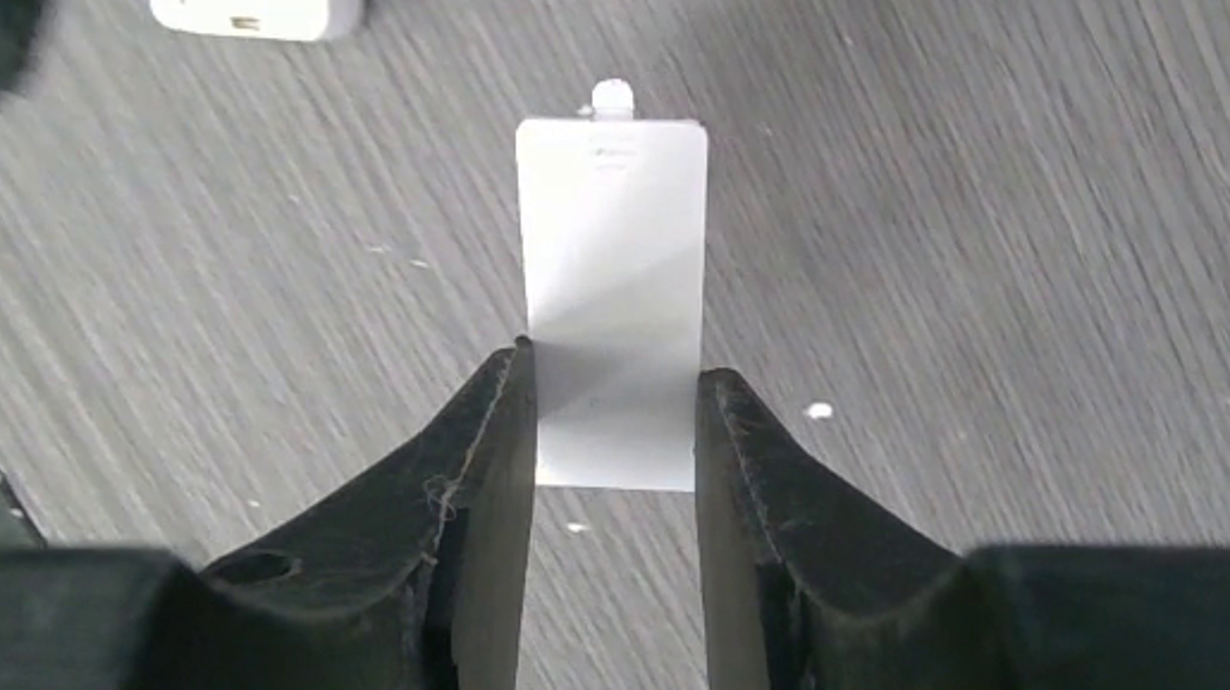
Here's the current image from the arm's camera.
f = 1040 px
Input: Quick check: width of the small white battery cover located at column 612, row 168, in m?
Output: 0.024 m
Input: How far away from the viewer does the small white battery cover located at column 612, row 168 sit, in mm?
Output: 130 mm
